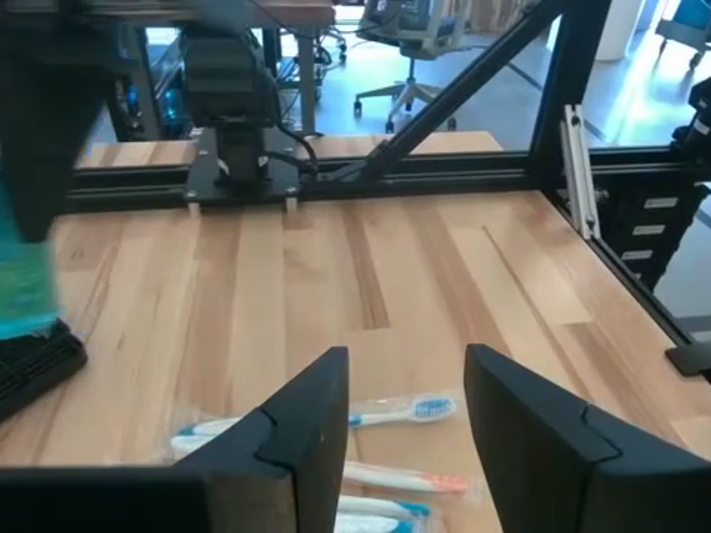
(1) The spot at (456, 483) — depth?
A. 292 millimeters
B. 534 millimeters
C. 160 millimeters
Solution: A. 292 millimeters
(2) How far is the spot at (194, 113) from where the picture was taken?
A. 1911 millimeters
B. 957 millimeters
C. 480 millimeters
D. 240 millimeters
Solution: C. 480 millimeters
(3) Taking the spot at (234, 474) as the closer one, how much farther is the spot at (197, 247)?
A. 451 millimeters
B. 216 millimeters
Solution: A. 451 millimeters
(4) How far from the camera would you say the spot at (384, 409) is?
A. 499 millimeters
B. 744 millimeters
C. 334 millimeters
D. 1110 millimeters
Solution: C. 334 millimeters
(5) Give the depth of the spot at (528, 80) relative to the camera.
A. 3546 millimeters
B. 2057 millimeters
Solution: A. 3546 millimeters
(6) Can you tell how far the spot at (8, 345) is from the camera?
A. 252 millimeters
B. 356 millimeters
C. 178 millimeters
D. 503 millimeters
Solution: B. 356 millimeters
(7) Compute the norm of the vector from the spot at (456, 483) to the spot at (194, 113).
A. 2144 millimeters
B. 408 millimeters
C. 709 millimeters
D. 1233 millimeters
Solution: B. 408 millimeters
